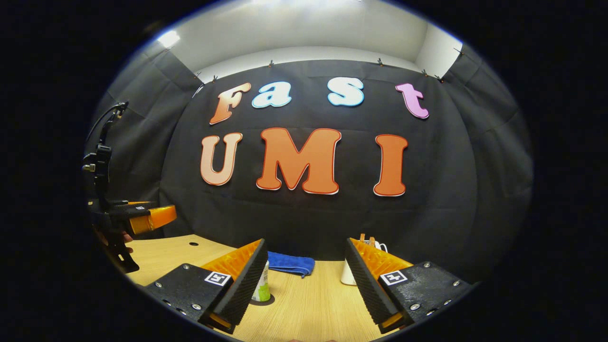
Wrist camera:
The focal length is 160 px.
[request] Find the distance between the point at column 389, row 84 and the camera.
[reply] About 654 millimeters.
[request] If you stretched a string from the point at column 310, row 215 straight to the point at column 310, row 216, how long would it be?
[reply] About 5 millimeters.
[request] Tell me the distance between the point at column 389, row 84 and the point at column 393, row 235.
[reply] About 922 millimeters.
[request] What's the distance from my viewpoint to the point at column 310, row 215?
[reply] About 585 millimeters.
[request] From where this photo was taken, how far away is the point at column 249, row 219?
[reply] About 621 millimeters.
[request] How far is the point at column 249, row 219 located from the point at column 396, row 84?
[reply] About 1171 millimeters.
